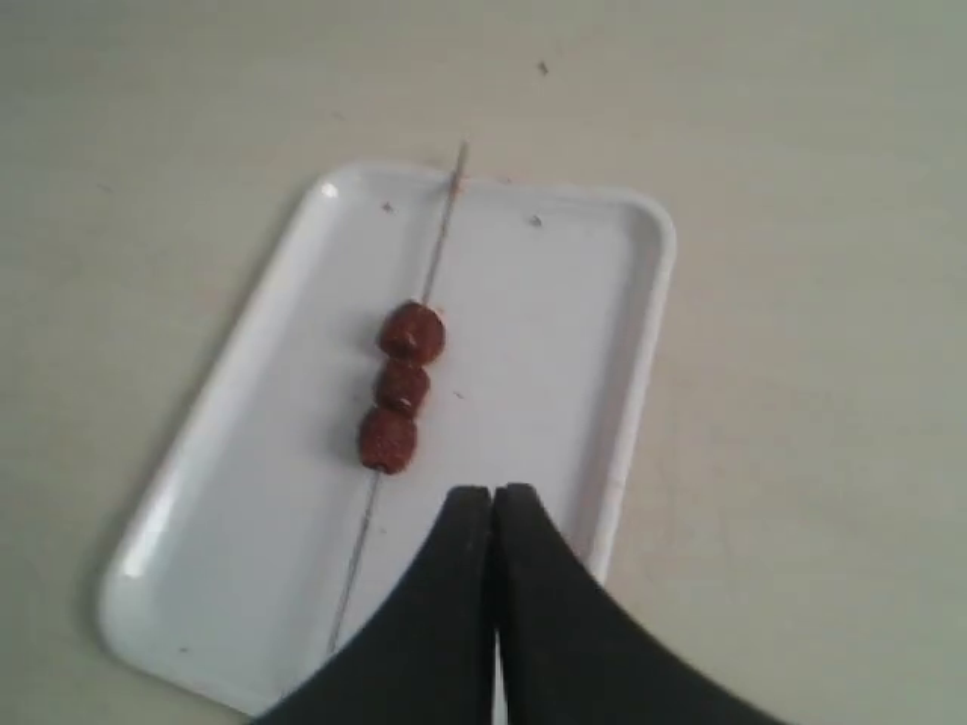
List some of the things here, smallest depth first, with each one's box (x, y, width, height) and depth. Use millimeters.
white tray: [100, 165, 575, 549]; 303 mm
skewer with red balls: [358, 301, 88, 173]; 327 mm

